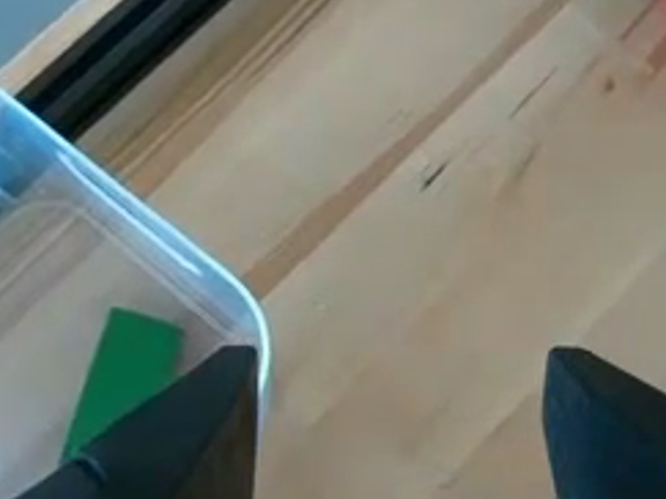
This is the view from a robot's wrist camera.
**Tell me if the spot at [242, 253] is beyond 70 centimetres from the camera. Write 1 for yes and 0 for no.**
0

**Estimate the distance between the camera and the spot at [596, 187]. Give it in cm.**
approximately 32.0 centimetres

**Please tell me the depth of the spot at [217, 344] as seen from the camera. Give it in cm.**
approximately 31.5 centimetres

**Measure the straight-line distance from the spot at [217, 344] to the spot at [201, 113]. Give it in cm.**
approximately 8.9 centimetres

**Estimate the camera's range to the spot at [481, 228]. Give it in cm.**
approximately 32.0 centimetres

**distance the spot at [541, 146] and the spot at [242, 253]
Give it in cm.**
approximately 11.6 centimetres

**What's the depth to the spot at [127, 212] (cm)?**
approximately 32.5 centimetres

